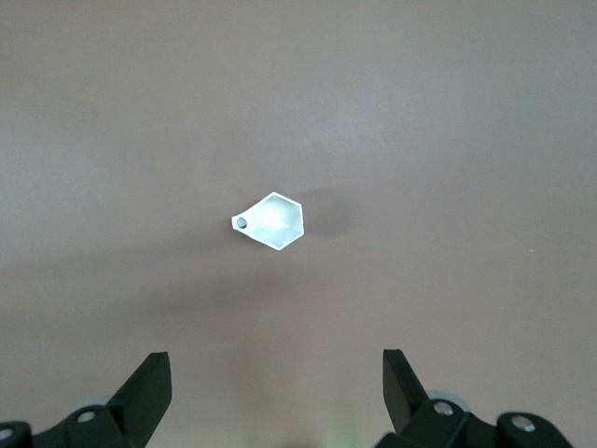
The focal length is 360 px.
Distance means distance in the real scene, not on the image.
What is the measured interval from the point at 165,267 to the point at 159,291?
1.91 inches

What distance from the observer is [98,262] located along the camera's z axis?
65.2 centimetres

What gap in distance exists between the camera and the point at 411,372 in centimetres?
12.8

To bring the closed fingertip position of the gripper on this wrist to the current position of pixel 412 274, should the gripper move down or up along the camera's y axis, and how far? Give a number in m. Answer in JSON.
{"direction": "down", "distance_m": 0.029}

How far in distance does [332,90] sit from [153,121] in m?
0.31

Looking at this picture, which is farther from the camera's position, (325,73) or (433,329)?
(433,329)

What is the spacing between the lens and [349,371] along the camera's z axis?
26.85 inches

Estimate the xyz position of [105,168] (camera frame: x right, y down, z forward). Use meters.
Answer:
(-0.340, -0.099, 0.625)

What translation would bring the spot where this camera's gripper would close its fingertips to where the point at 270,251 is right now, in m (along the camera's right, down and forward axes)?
(-0.044, -0.013, 0.483)

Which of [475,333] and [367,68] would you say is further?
[475,333]

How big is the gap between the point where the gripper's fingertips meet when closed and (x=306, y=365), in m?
0.56

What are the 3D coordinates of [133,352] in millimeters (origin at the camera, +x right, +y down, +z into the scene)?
(-316, 240, 679)

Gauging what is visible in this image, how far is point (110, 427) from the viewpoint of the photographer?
104mm

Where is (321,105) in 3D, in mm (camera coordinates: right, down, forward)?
(34, -200, 602)

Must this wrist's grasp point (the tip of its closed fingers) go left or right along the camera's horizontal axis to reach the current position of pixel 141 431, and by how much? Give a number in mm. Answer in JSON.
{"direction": "left", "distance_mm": 47}

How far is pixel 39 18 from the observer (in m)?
0.59

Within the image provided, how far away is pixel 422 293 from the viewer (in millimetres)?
654

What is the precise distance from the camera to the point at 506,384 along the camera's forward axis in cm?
68.2

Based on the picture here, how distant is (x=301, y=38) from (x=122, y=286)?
1.754ft

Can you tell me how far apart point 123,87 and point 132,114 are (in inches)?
1.81

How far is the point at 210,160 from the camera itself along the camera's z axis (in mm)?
621

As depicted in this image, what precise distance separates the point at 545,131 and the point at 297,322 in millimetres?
543

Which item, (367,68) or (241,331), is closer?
(367,68)

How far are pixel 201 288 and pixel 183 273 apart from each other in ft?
0.14

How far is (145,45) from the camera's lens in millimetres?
590
